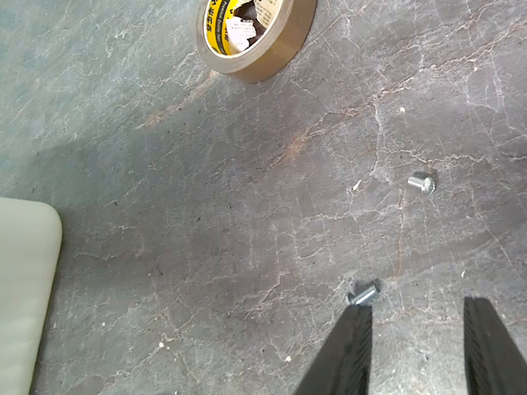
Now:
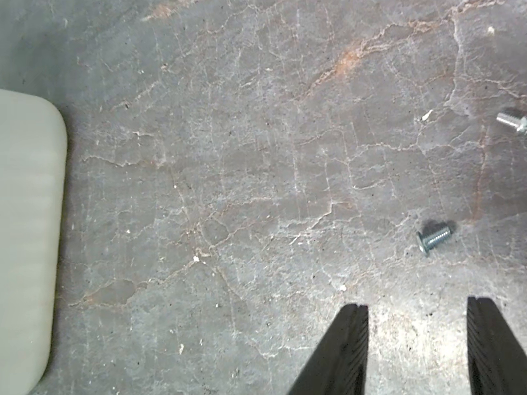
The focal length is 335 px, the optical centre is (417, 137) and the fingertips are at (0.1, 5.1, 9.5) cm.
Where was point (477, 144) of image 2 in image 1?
[396, 206]
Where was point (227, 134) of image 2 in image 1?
[196, 220]
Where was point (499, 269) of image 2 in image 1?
[420, 322]
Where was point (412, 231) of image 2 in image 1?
[347, 293]
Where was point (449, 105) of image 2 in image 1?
[373, 175]
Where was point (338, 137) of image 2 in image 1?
[287, 212]
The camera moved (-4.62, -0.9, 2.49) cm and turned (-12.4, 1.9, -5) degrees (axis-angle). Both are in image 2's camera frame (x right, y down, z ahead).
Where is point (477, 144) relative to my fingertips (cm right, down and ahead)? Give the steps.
Match in image 1: (396, 206)
Lens distortion: small
With the camera's turn undone = (396, 206) rotated by (12.4, -1.9, 5) degrees = (383, 130)
Shift in x = 383 − 477 = -94 px
Pixels from centre = 383 − 417 = -34 px
Depth = (focal length × move right − pixels from centre × move ahead) / shift = (335 × (-4.62) − (-34) × 2.49) / (-94) = (-1547.7 − (-84.66)) / (-94) = -1463.04 / (-94) = 15.6 cm
Right of the camera = (x − centre x) × depth / focal length = (477 − 417) × 15.6 / 335 = 2.8 cm
Down from the camera = (y − centre y) × depth / focal length = (144 − 137) × 15.6 / 335 = 0.3 cm
Offset = (right, down, depth) − fingertips = (2.8, 0.3, 15.6) − (0.1, 5.1, 9.5) = (2.7, -4.8, 6.1) cm
Between the fingers? no
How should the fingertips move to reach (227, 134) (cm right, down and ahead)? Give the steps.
Match in image 1: (196, 220)
Lens distortion: small
With the camera's turn undone = (196, 220) rotated by (12.4, -1.9, 5) degrees = (182, 127)
Shift in x = 182 − 227 = -45 px
Pixels from centre = 182 − 417 = -235 px
Depth = (focal length × move right − pixels from centre × move ahead) / shift = (335 × (-4.62) − (-235) × 2.49) / (-45) = (-1547.7 − (-585.15)) / (-45) = -962.55 / (-45) = 21.4 cm
Right of the camera = (x − centre x) × depth / focal length = (227 − 417) × 21.4 / 335 = -12.1 cm
Down from the camera = (y − centre y) × depth / focal length = (134 − 137) × 21.4 / 335 = -0.2 cm
Offset = (right, down, depth) − fingertips = (-12.1, -0.2, 21.4) − (0.1, 5.1, 9.5) = (-12.2, -5.3, 11.9) cm
Between the fingers? no
